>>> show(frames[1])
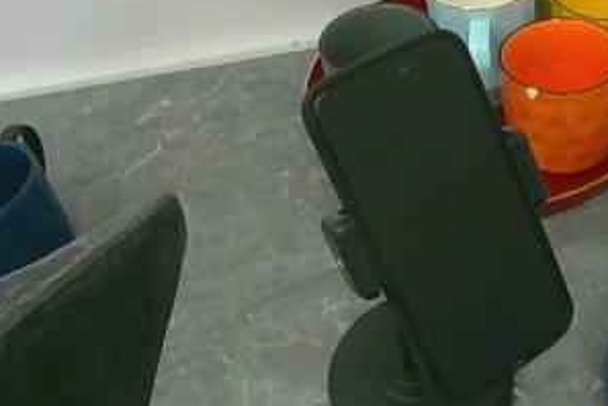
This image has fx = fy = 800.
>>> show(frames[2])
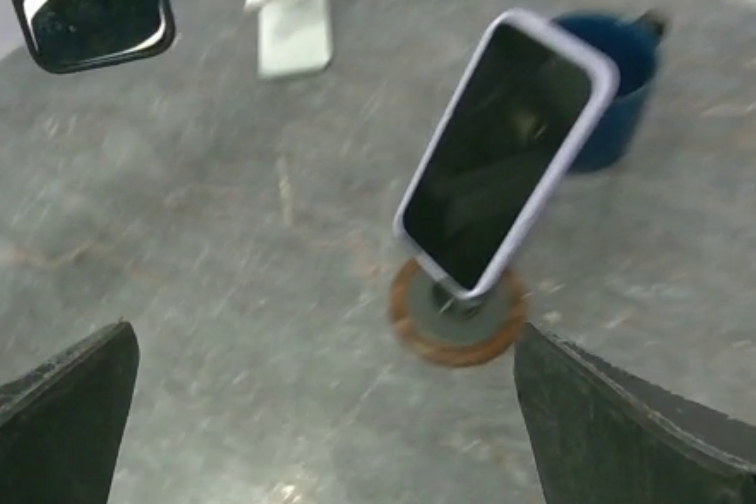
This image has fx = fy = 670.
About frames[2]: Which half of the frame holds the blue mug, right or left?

Right

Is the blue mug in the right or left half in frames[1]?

Left

